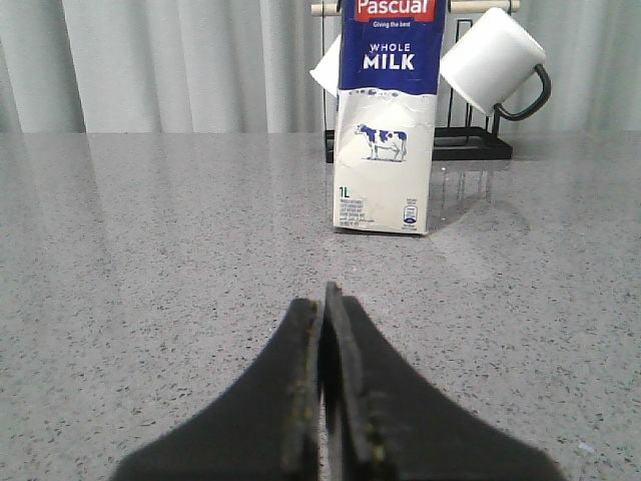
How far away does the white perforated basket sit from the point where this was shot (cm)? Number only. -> Can't see any white perforated basket.
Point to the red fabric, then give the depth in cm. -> Not in this picture.
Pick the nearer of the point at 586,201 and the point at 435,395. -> point at 435,395
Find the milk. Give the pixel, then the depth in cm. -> 386,125, 35.9 cm
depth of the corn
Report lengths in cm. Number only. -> Can't see any corn.
